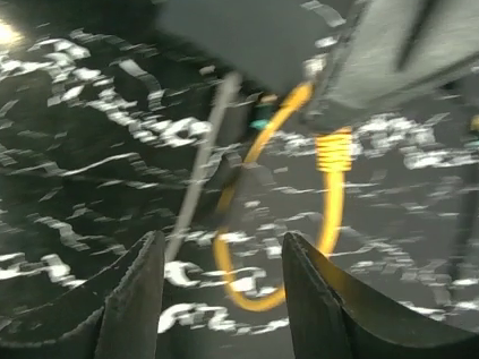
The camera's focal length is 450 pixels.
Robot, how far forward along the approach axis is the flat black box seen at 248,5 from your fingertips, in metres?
0.313 metres
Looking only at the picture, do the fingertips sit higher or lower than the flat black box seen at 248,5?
Lower
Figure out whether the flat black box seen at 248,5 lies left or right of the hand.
Right
